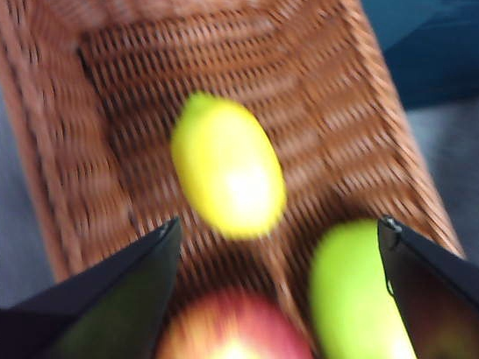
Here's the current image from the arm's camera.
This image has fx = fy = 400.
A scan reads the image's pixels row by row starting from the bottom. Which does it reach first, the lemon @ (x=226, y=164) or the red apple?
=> the red apple
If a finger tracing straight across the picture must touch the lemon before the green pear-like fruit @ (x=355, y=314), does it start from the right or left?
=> left
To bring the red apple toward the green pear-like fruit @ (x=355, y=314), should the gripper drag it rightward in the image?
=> yes
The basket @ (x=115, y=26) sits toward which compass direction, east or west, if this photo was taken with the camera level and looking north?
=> west
